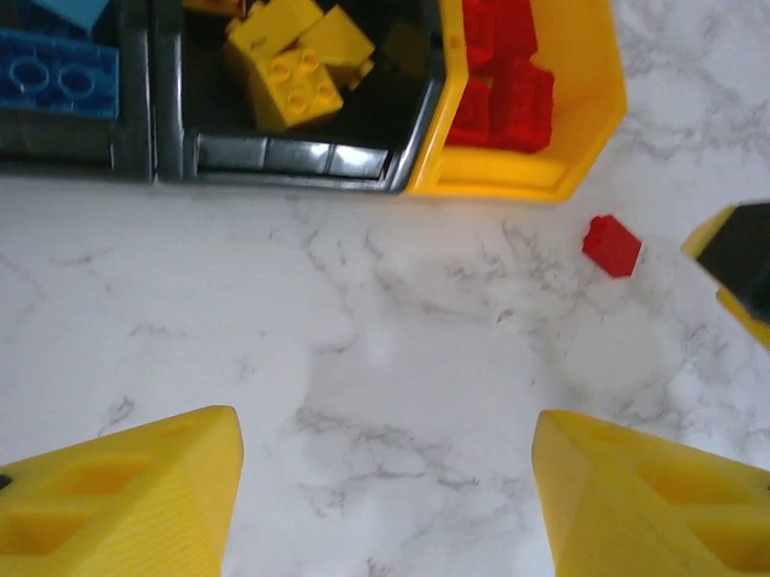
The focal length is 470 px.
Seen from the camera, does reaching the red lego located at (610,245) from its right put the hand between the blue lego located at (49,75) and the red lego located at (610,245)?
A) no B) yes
A
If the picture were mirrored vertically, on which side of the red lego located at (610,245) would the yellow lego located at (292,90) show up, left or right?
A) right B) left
B
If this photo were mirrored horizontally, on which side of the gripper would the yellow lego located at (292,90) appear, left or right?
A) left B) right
B
